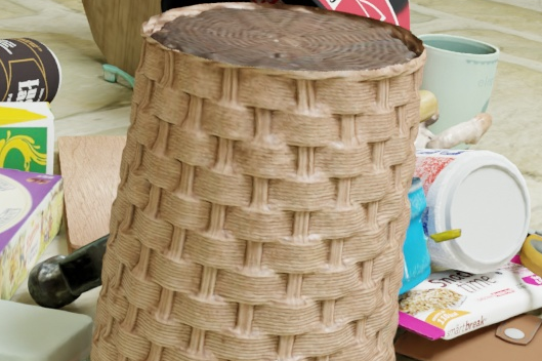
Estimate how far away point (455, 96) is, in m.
0.91
